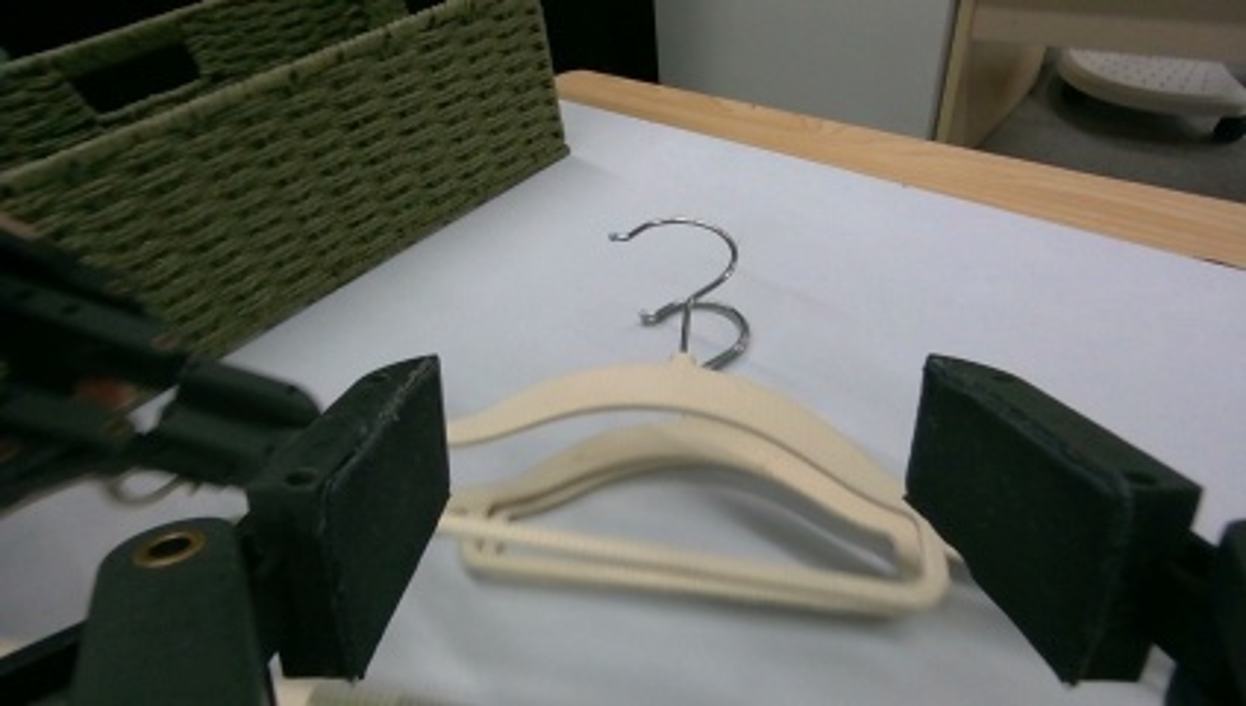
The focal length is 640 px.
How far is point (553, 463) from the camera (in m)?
0.251
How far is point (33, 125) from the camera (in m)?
0.441
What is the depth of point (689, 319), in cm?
31.1
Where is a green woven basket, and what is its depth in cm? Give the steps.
Location: (263, 189)
Opposite edges: (257, 74), (337, 283)
Size in the image = sqrt((337 - 257)^2 + (283 - 74)^2) = 224 px
Real size ≈ 11.6 cm
Depth = focal length * real size / size in the image = 640 * 11.6 / 224 = 33.1 cm
